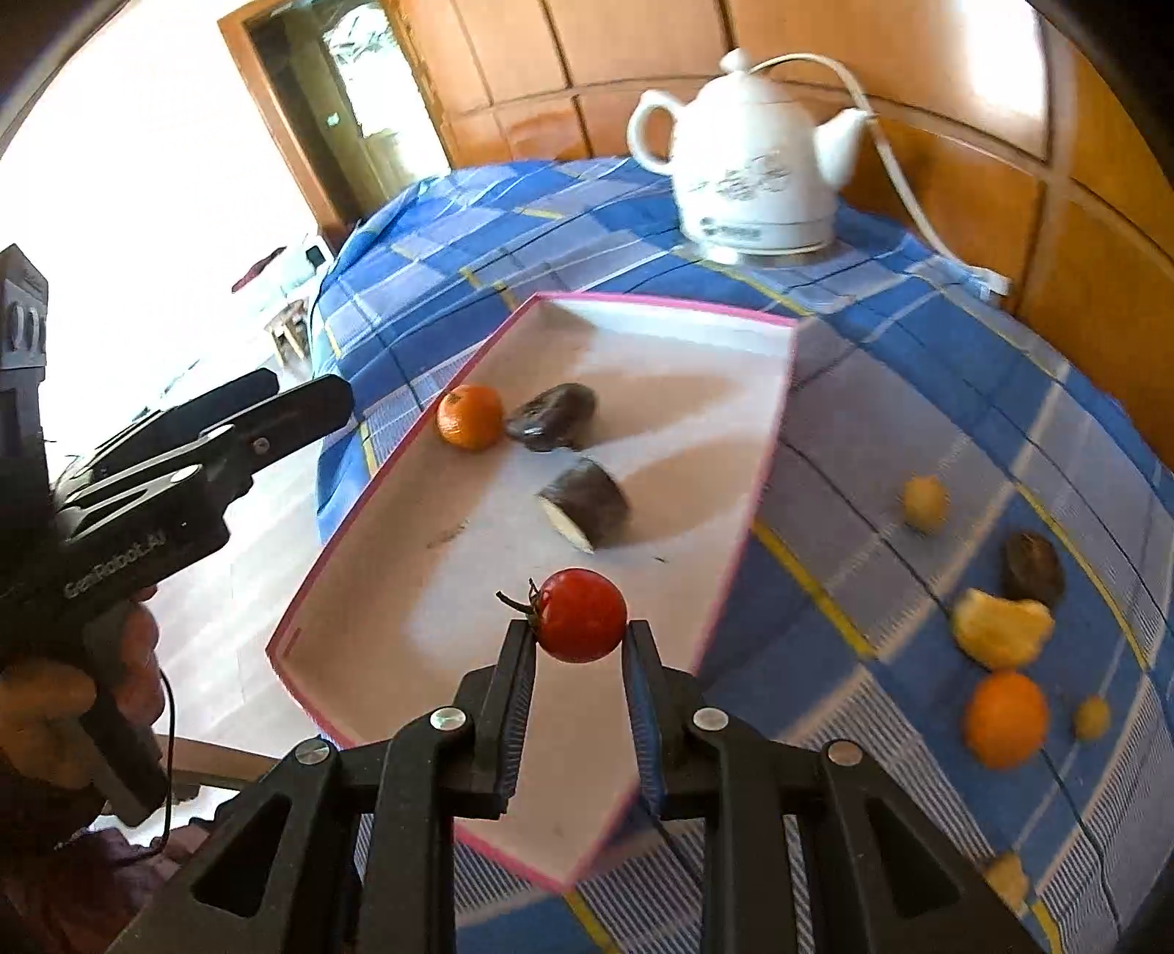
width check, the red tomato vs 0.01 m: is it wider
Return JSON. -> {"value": true}
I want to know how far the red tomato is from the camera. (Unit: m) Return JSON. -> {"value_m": 0.115}
